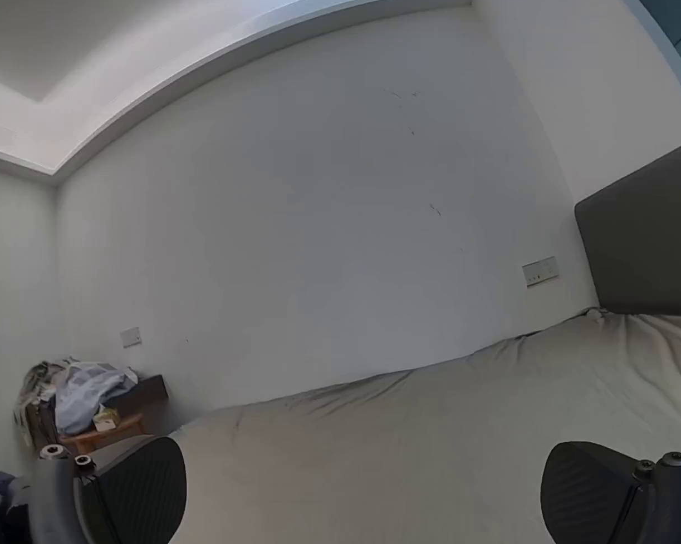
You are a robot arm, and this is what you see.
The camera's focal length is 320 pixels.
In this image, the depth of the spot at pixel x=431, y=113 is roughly 137 cm.
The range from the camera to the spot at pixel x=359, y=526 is 39 cm.
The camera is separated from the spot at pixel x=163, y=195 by 162 cm.
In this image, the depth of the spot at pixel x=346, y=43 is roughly 149 cm.
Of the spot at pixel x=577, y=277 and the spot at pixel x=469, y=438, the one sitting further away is the spot at pixel x=577, y=277.
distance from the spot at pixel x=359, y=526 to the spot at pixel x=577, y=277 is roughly 138 cm
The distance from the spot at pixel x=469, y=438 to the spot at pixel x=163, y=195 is 184 cm.
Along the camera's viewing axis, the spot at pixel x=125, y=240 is 166 cm out.
